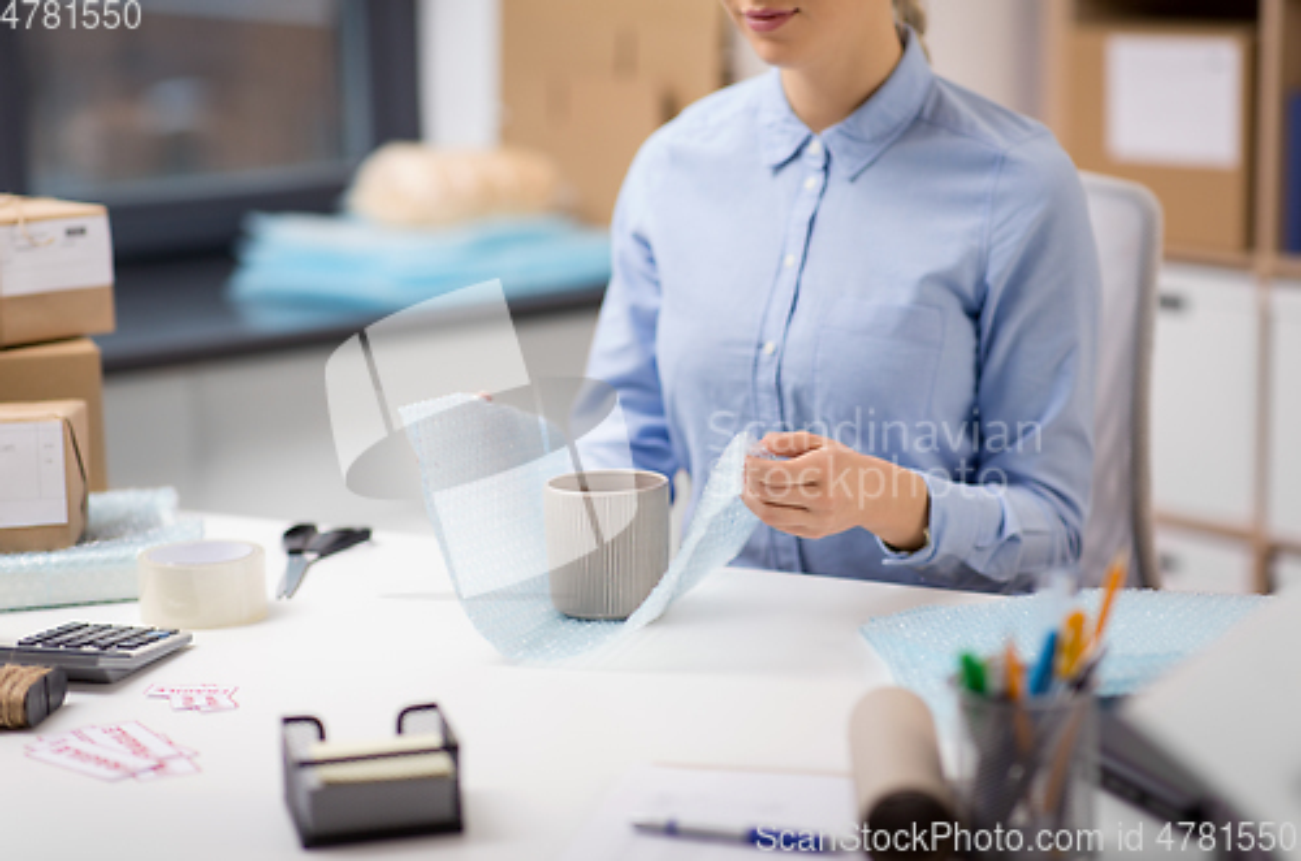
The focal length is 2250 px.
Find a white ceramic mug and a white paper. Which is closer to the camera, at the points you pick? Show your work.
White ceramic mug: at (604, 539), depth ≈ 161.4 cm
White paper: at (1174, 100), depth ≈ 294.1 cm
Depths: 161.4 < 294.1
Closer: white ceramic mug
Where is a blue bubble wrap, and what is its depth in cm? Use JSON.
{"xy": [1023, 620], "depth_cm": 157.2}
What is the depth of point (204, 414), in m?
2.661
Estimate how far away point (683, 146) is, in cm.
200.7
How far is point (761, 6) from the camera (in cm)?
177.8
